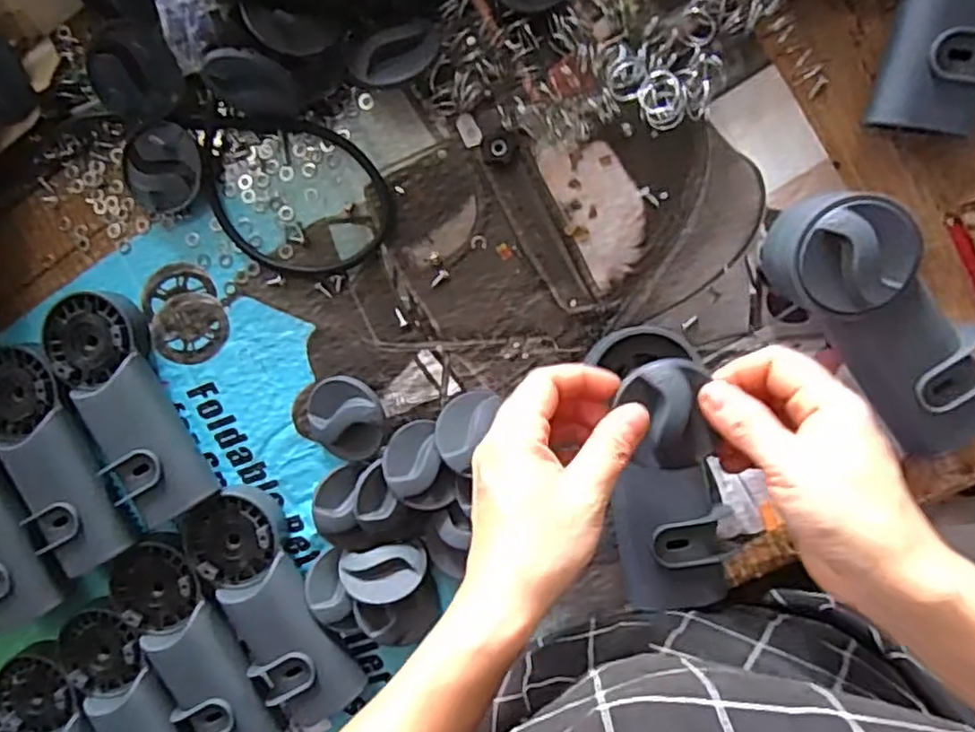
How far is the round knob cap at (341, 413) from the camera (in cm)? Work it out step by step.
Edges: (345, 375), (345, 460)
True size ≈ 5.6 cm
Size in the image = 460 − 375 = 85 px
Focal length ≈ 670 px
Depth = focal length × true size ÷ size in the image = 670 × 5.6 ÷ 85 = 44.1 cm
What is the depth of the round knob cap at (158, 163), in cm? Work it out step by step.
Edges: (162, 121), (162, 215)
True size ≈ 6.2 cm
Size in the image = 215 − 121 = 94 px
Depth = focal length × true size ÷ size in the image = 670 × 6.2 ÷ 94 = 44.2 cm
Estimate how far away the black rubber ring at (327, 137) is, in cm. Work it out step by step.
Edges: (206, 196), (393, 196)
True size ≈ 12.1 cm
Size in the image = 393 − 206 = 187 px
Depth = focal length × true size ÷ size in the image = 670 × 12.1 ÷ 187 = 43.4 cm
